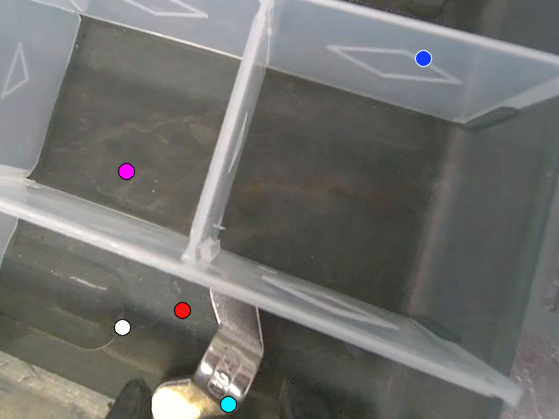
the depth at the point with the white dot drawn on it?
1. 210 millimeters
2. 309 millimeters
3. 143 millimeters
3
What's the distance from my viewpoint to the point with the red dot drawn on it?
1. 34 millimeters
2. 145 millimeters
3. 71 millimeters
2
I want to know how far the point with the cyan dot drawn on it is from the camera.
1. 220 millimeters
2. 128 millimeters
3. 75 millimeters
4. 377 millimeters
2
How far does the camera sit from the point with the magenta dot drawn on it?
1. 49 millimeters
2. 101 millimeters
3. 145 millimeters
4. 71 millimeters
3
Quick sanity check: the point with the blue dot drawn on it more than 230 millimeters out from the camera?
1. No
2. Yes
1
